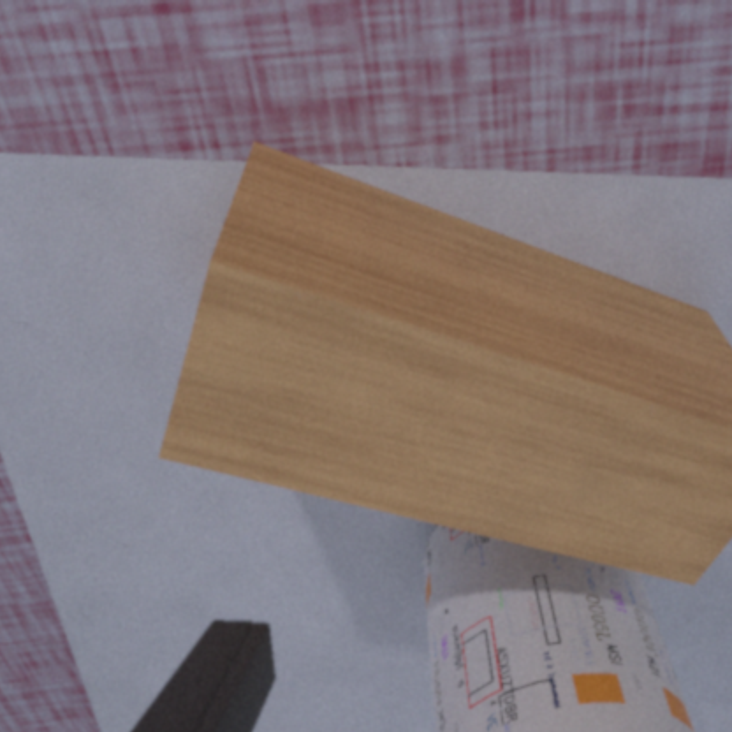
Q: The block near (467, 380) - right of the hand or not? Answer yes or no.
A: No.
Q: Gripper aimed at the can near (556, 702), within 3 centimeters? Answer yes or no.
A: No.
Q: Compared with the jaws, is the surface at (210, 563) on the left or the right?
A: left
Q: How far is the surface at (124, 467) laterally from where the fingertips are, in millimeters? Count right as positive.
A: -133
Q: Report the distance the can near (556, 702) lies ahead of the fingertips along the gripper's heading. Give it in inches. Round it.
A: 3
